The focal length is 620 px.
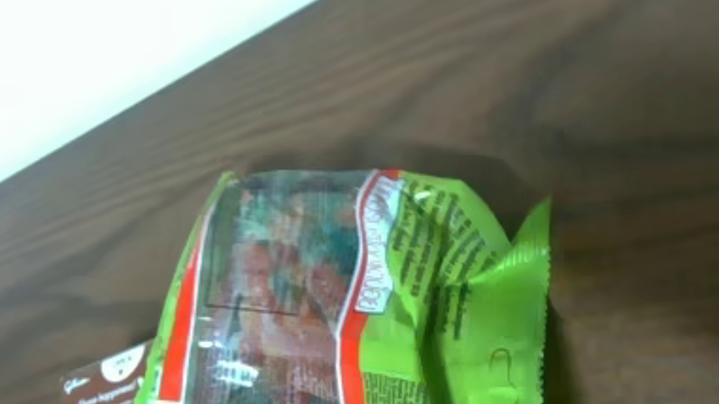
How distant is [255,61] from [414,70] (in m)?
0.099

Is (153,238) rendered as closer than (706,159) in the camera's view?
No

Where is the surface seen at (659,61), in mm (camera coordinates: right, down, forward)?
(100, -47, 196)

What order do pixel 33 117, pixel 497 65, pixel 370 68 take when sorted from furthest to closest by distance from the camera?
pixel 33 117, pixel 370 68, pixel 497 65

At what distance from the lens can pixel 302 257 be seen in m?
0.219

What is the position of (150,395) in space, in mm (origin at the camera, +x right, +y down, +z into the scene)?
(-79, 74, 242)

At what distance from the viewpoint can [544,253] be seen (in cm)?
19.6

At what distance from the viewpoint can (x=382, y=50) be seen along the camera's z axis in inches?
10.79

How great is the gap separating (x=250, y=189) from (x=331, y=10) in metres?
0.104

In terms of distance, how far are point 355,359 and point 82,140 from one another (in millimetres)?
281

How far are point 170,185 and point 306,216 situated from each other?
0.446 feet

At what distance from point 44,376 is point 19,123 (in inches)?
6.71

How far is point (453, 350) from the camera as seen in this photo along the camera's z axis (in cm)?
18.3

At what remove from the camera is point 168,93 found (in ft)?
1.186

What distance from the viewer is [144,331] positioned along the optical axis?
0.317m

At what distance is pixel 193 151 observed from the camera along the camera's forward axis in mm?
334

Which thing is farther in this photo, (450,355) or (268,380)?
(268,380)

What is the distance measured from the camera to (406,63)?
26.3 cm

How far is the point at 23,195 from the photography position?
0.429 meters

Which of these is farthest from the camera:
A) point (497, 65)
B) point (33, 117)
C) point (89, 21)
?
point (33, 117)

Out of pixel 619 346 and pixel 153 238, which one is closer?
pixel 619 346

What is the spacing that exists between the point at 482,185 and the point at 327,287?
0.067m

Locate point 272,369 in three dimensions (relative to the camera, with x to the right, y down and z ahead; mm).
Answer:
(-29, 57, 210)
